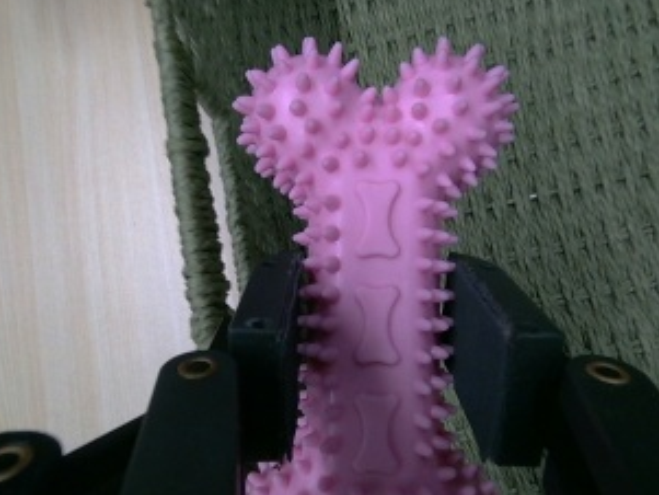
the depth at point (60, 112), in millimetres? Leave out the unit.
281
What is the depth value of point (360, 29), in millimetres? Leave out the unit.
260
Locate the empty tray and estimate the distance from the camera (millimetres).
Not in frame
Is the pink spiky bone-shaped toy at pixel (373, 211) at less than 210 mm from the camera? (yes/no)
Yes
